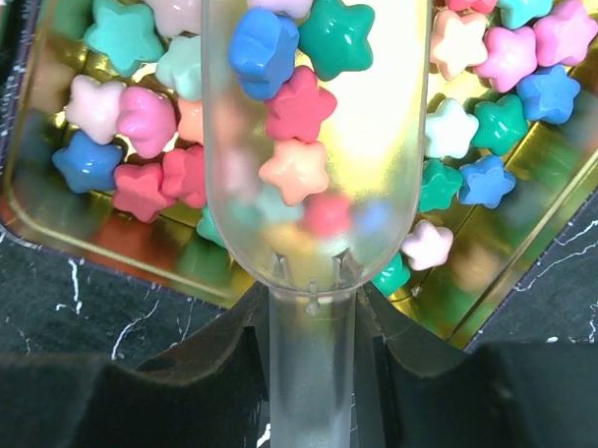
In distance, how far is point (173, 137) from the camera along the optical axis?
0.159m

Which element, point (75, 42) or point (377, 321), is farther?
point (75, 42)

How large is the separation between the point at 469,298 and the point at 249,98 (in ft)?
0.411

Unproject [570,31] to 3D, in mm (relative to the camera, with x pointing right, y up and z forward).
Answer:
(99, 70, 149)

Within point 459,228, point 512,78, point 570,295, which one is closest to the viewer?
point 512,78

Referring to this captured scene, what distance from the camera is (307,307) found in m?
0.115

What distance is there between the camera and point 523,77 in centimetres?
15.9

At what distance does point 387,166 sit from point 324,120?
0.021 metres

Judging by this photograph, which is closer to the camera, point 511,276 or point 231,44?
point 231,44

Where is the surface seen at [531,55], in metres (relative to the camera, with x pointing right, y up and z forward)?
(0.087, 0.063, 0.154)

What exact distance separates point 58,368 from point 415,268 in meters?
0.174

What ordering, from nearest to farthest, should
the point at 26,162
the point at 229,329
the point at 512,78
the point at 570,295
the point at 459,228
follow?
the point at 229,329, the point at 26,162, the point at 512,78, the point at 459,228, the point at 570,295

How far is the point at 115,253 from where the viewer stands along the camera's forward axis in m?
0.152

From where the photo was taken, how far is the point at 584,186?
146mm

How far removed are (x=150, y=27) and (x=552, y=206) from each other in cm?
15.7

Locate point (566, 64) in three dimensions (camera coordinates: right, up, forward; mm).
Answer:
(102, 61, 157)

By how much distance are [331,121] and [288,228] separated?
0.030 metres

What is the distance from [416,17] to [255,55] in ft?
0.139

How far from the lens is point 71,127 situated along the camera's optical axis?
15.9cm

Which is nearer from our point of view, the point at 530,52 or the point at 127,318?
the point at 530,52

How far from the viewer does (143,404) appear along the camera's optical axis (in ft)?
0.133

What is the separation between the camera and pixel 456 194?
7.31 inches

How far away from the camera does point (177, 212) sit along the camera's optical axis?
181 mm
